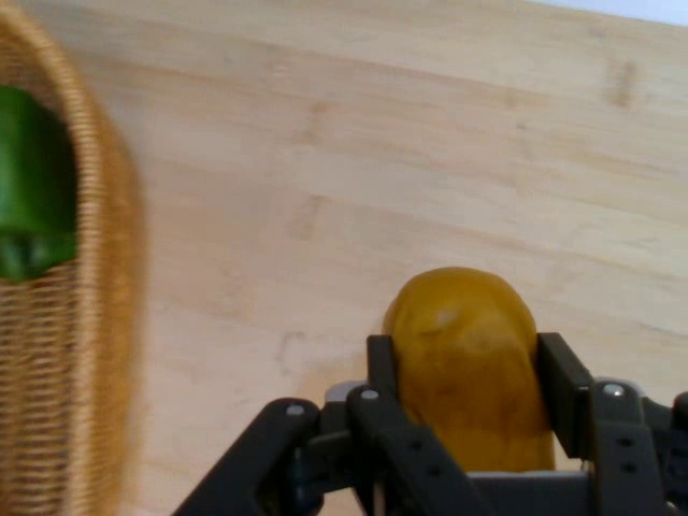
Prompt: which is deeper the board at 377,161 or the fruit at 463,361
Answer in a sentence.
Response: Of the board at 377,161 and the fruit at 463,361, the one sitting further away is the board.

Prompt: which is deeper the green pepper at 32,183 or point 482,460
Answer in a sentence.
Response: Of the green pepper at 32,183 and point 482,460, the one sitting further away is the green pepper at 32,183.

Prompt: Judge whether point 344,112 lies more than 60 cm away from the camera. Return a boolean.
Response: false

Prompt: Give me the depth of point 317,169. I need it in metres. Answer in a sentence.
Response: The estimated depth of point 317,169 from the camera is 0.334 m.

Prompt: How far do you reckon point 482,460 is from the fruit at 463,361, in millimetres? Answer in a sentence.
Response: The real-world distance between point 482,460 and the fruit at 463,361 is approximately 24 mm.

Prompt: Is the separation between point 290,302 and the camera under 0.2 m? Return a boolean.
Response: false

